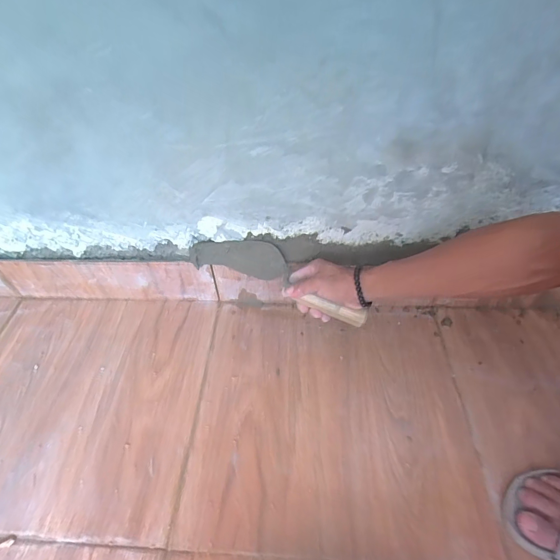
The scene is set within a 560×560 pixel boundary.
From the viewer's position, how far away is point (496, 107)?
399 millimetres

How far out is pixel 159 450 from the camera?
492 mm

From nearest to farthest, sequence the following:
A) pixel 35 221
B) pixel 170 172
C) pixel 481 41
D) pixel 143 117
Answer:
pixel 481 41
pixel 143 117
pixel 170 172
pixel 35 221

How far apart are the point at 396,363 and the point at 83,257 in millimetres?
564

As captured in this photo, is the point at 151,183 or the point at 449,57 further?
the point at 151,183

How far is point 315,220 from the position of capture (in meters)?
0.53

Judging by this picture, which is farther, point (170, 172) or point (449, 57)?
point (170, 172)

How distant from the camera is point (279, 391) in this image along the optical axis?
21.51 inches

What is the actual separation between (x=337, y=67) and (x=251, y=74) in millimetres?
93

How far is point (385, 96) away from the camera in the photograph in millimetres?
391

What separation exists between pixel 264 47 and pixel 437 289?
0.34 metres

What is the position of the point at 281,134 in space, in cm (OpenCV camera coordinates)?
(0.2, -17.9, 43.6)

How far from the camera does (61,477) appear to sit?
47.2 cm

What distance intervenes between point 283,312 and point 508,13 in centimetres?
49.6

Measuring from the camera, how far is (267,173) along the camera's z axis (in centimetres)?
47.4

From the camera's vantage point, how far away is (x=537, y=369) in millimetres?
554

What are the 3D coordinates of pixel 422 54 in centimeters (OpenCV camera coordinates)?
(14.9, -23.7, 37.1)

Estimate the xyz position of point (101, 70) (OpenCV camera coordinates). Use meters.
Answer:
(-0.196, -0.231, 0.389)

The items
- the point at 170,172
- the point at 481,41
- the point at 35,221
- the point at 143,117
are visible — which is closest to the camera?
the point at 481,41

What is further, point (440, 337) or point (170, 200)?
point (440, 337)

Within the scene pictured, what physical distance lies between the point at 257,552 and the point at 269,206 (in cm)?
43.8

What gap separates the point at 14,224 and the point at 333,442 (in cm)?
59.2

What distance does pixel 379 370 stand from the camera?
1.875 ft
